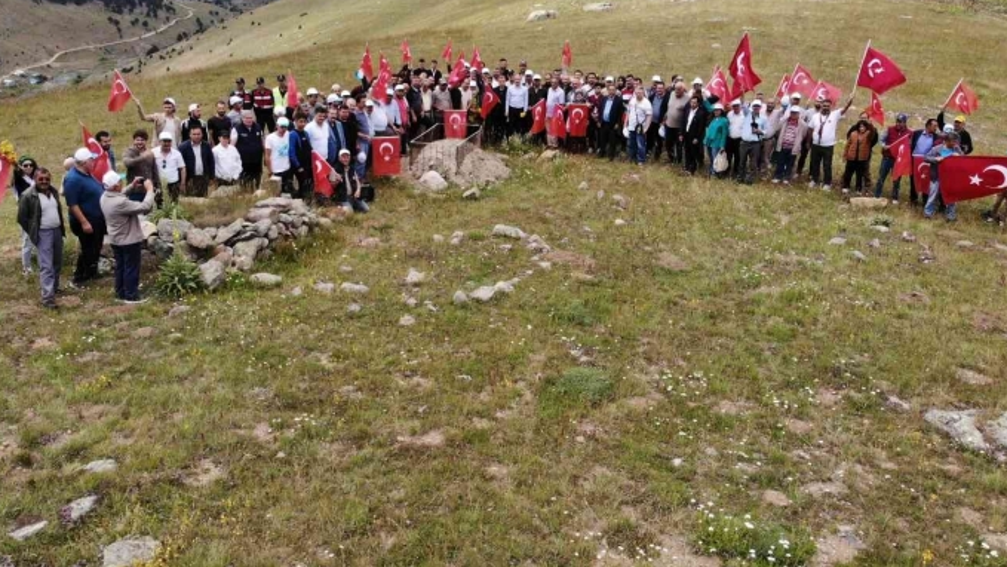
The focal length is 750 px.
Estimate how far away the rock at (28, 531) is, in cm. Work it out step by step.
Edges: (10, 537), (48, 523)
Physical size ≈ 39.9 cm
Apparent size = √((48 - 10)² + (537 - 523)²) = 40 px
Depth = focal length · physical size / apparent size = 750 · 39.9 / 40 = 748.1 cm
